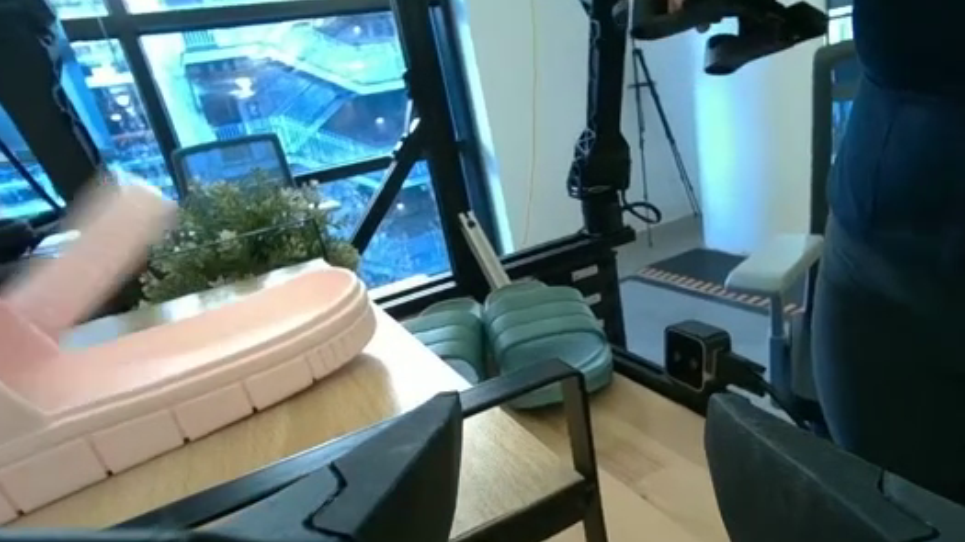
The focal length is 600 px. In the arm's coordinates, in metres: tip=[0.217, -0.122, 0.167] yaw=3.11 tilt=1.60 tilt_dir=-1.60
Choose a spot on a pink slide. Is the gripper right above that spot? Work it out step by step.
Pink slide: at (61, 414)
Going straight down, the gripper lands: below the image
Error right in the image ≈ -0.167 m
Error up in the image ≈ 0.073 m
Image right, in the arm's axes = (cos(yaw), sin(yaw)) = (cos(3.11), sin(3.11)) = (-1.000, 0.032)
Image up, in the arm's axes = (-sin(yaw), cos(yaw)) = (-0.032, -1.000)
Move = error right × image right + error up × image up = -0.167 × (-1.000, 0.032) + 0.073 × (-0.032, -1.000) = (0.165, -0.078) m
Goal = tip + move = (0.217, -0.122) + (0.165, -0.078) = (0.382, -0.200) m
Distance to move = √(0.165² + (-0.078)²) = 0.183 m
Lined up (within 0.02 m)? 0.183 ≥ 0.02, so no
